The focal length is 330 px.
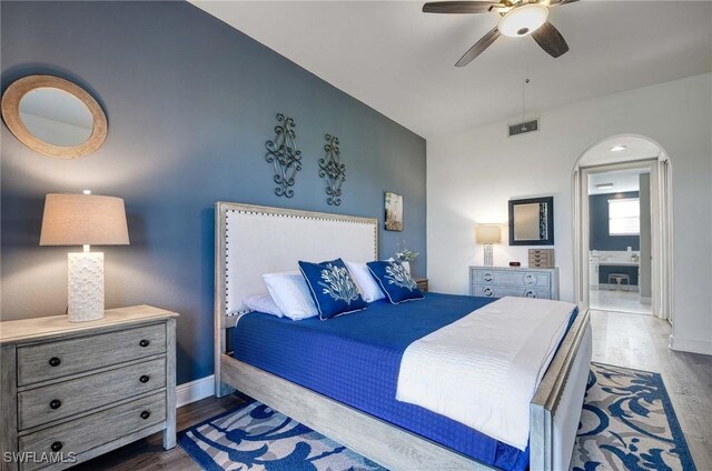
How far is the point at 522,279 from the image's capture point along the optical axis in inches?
165

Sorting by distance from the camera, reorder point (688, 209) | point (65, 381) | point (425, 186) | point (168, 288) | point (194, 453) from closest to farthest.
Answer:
point (65, 381) < point (194, 453) < point (168, 288) < point (688, 209) < point (425, 186)

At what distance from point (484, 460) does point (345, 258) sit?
2.50m

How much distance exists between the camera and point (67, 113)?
6.13 feet

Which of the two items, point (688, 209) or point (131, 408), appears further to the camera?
point (688, 209)

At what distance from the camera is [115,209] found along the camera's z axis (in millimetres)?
1702

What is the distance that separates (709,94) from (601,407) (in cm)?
350

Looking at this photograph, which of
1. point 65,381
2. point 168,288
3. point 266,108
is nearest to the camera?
point 65,381

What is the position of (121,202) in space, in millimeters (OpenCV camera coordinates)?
(-1261, -177, 1754)

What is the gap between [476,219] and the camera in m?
4.92

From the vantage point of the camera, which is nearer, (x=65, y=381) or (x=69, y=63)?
(x=65, y=381)

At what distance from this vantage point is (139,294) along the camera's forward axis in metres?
2.12

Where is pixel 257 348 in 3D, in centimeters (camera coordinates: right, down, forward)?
(-67, 77, 223)

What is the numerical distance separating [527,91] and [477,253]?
2.24 m

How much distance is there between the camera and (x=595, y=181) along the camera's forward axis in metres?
7.90

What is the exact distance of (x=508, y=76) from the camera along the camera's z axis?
11.3ft

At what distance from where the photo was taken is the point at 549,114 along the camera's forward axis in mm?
4316

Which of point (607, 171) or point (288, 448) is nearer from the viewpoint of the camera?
point (288, 448)

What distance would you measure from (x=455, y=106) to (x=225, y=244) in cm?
334

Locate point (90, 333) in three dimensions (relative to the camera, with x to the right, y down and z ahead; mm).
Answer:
(-1255, 466, 1540)

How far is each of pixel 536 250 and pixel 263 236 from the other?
353cm

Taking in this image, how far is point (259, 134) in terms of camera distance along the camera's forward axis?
9.53 ft

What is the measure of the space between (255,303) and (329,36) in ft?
7.59
